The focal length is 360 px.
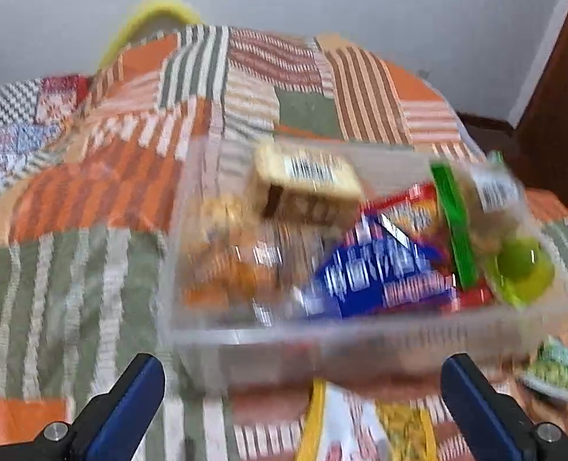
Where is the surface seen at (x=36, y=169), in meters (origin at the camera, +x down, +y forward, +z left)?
(-0.089, 0.391, 0.334)

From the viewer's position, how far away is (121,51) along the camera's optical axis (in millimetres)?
604

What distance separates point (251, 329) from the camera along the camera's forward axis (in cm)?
14.3

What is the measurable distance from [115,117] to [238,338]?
16.28 inches

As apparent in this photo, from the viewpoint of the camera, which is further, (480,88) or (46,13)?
(480,88)

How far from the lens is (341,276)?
182 millimetres

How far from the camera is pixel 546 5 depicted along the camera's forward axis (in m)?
1.327

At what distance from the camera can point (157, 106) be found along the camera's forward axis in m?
0.451

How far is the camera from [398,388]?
0.653 ft

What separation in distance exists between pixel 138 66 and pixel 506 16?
75.29 inches

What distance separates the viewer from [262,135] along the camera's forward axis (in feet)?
1.541

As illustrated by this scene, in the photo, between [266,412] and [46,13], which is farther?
[46,13]

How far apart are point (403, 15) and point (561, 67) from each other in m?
1.062

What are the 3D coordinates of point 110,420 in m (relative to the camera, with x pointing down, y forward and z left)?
(0.046, 0.071, 0.044)

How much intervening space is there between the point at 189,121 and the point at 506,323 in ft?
1.294

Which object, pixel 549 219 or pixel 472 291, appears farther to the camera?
pixel 549 219

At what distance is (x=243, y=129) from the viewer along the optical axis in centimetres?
45.2

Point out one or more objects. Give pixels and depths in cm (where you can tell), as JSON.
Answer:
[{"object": "blue packet", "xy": [377, 272], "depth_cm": 17.5}, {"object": "barcode", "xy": [303, 172], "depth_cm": 22.5}, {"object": "clear bin", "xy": [361, 340]}, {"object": "bed", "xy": [70, 278], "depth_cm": 21.4}]
